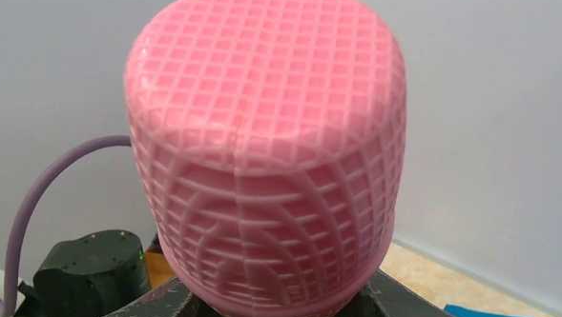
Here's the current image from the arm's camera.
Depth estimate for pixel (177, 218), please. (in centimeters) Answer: ~6.4cm
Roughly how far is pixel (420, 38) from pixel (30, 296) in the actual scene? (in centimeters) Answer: ~60.7cm
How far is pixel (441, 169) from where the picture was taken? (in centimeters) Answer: ~68.6cm
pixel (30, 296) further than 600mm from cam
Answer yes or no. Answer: no
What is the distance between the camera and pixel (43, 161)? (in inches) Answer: ~27.5in
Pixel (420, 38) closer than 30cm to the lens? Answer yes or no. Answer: no
